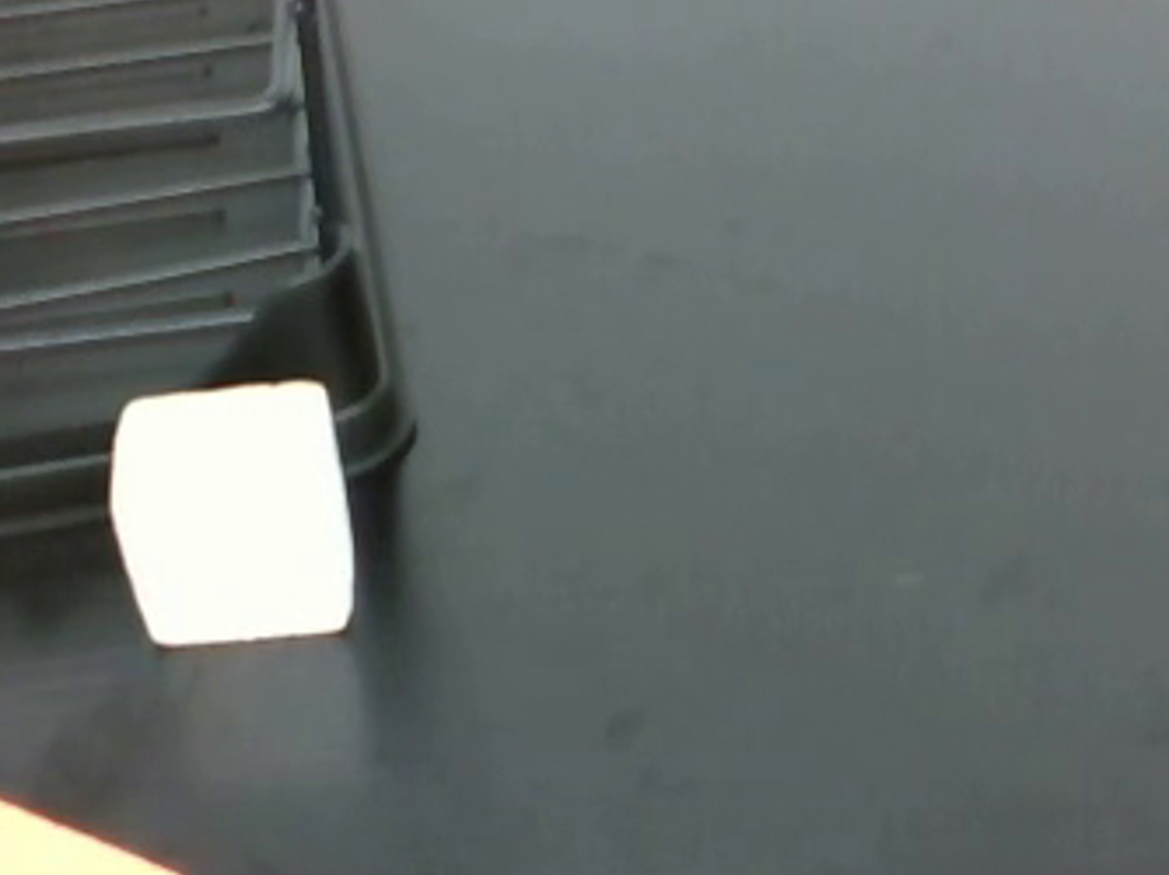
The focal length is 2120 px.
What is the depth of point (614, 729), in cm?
34.7
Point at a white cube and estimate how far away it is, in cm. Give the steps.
Location: (229, 505)
Endpoints: (219, 389), (243, 643)
Size in the image = √((243 - 219)² + (643 - 389)²) = 255 px
True size ≈ 4.4 cm
Depth = focal length × true size / size in the image = 2120 × 4.4 / 255 = 36.6 cm
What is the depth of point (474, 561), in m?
0.38
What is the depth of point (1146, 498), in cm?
38.0
